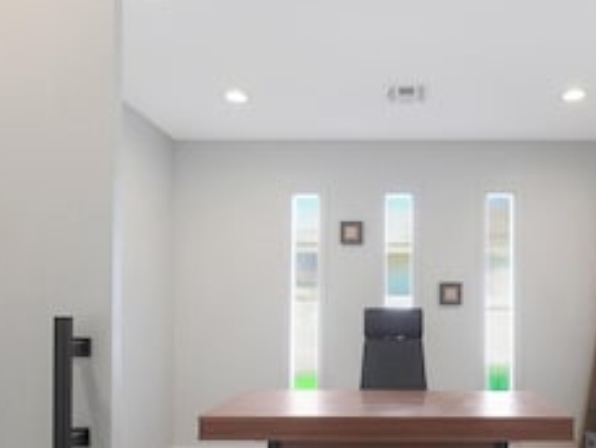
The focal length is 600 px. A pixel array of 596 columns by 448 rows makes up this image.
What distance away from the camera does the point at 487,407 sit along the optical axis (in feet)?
8.05

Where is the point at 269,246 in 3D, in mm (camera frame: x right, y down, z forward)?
(-162, 216, 4844)

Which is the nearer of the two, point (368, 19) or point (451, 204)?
point (368, 19)

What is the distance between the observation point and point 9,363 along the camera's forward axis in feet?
4.24

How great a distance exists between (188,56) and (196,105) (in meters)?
0.80

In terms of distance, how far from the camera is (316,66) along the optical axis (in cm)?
345

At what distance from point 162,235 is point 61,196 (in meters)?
3.47

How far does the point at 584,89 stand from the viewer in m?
3.51

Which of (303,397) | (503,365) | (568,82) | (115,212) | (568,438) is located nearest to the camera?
(115,212)

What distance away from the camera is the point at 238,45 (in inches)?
129

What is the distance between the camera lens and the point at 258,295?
4.81m

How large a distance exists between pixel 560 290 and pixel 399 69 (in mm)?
2219

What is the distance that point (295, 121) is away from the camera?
4.40 m

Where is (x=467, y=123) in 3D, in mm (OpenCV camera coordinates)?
(1231, -672, 4237)

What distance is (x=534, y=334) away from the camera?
14.3 ft

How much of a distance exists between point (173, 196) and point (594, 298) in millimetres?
3367

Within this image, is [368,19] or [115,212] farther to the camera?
[368,19]

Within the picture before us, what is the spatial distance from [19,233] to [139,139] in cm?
322

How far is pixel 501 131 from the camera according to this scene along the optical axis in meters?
4.37

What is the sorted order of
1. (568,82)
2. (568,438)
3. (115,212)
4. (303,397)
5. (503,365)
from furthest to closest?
(503,365) → (568,82) → (303,397) → (568,438) → (115,212)

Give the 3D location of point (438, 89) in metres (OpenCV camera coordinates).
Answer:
(0.88, -0.77, 3.65)

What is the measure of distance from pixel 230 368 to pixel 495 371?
6.82 feet

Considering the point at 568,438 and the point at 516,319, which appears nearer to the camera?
the point at 568,438
